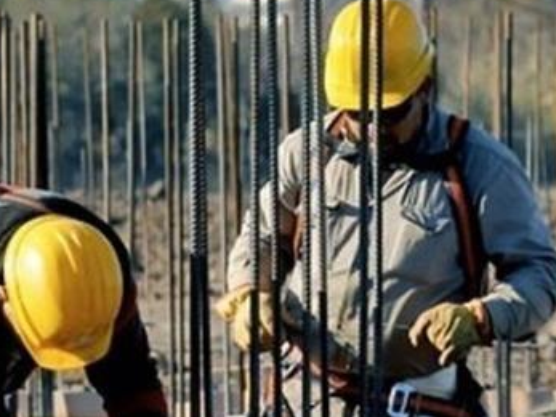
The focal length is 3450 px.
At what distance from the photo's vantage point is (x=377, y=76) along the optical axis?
27.6ft

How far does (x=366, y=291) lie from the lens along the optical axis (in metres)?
8.25

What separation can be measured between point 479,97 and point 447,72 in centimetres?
877

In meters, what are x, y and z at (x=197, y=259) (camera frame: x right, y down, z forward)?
(-0.18, 0.12, 7.94)

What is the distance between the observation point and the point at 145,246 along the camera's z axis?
73.8ft

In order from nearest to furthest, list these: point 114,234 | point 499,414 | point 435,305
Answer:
point 114,234
point 435,305
point 499,414

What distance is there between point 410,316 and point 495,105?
6.68 metres

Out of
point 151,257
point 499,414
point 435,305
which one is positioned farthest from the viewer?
point 151,257

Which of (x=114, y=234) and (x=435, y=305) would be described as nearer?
(x=114, y=234)

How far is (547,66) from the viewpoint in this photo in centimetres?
3964

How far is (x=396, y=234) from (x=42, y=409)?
203 inches

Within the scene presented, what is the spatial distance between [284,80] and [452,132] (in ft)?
13.7

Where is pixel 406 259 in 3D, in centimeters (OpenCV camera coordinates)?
(32, 13, 871)

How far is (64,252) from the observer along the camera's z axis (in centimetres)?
709

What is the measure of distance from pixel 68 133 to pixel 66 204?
23313mm

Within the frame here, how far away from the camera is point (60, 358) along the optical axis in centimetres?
714

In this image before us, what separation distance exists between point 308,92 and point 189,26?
47cm

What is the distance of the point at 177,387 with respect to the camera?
13711 millimetres

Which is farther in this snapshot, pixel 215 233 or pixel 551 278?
pixel 215 233

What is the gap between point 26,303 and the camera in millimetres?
7030

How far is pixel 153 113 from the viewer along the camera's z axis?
29.7 metres

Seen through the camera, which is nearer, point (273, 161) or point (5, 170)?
point (273, 161)

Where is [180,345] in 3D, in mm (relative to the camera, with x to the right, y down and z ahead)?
(-403, 564, 14197)
